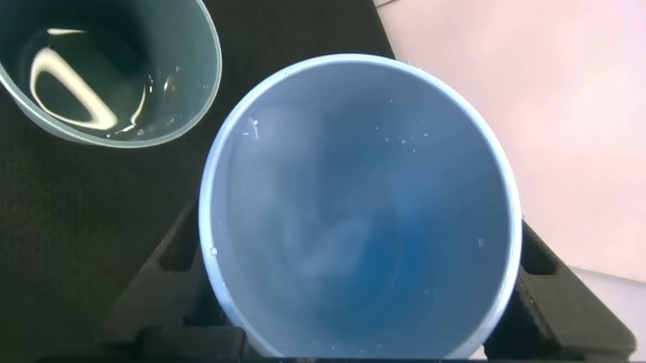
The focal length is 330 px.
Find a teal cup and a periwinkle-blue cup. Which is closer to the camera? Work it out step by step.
Teal cup: pixel (101, 66), depth ≈ 18.4 cm
Periwinkle-blue cup: pixel (359, 206), depth ≈ 12.4 cm
Depths: 12.4 < 18.4
Answer: periwinkle-blue cup
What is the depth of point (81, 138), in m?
0.107
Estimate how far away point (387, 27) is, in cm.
37.3
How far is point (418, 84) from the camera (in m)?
0.084
